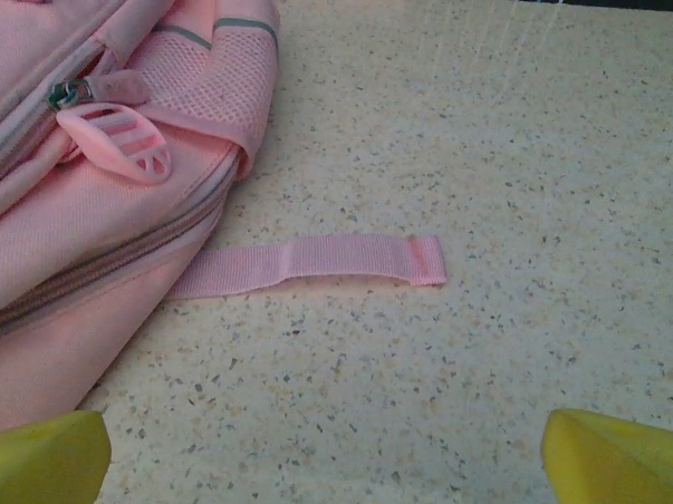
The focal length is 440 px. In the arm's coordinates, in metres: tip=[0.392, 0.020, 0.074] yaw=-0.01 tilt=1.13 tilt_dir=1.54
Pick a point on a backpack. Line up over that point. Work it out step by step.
Backpack: at (113, 116)
Spot straight below the gripper: (315, 497)
Gap right in the picture ≈ -0.080 m
Gap up in the picture ≈ 0.119 m
Picture right, in the arm's axes = (cos(yaw), sin(yaw)) = (cos(-0.01), sin(-0.01)) = (1.000, -0.010)
Picture up, in the arm's axes = (-sin(yaw), cos(yaw)) = (0.010, 1.000)
Move = gap right * picture right + gap up * picture up = -0.080 * (1.000, -0.010) + 0.119 * (0.010, 1.000) = (-0.079, 0.120) m
Target = tip + move = (0.392, 0.020) + (-0.079, 0.120) = (0.313, 0.140) m
Length of the move = sqrt((-0.079)^2 + 0.120^2) = 0.144 m
Lined up before moving (within 0.02 m)? 0.144 >= 0.02, so no
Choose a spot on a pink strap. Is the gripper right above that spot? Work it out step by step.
Pink strap: at (222, 272)
Spot straight below the gripper: (315, 497)
Gap right in the picture ≈ -0.042 m
Gap up in the picture ≈ 0.090 m
Picture right, in the arm's axes = (cos(yaw), sin(yaw)) = (cos(-0.01), sin(-0.01)) = (1.000, -0.010)
Picture up, in the arm's axes = (-sin(yaw), cos(yaw)) = (0.010, 1.000)
Move = gap right * picture right + gap up * picture up = -0.042 * (1.000, -0.010) + 0.090 * (0.010, 1.000) = (-0.041, 0.090) m
Target = tip + move = (0.392, 0.020) + (-0.041, 0.090) = (0.351, 0.110) m
Length of the move = sqrt((-0.041)^2 + 0.090^2) = 0.099 m
Lined up (within 0.02 m)? 0.099 >= 0.02, so no
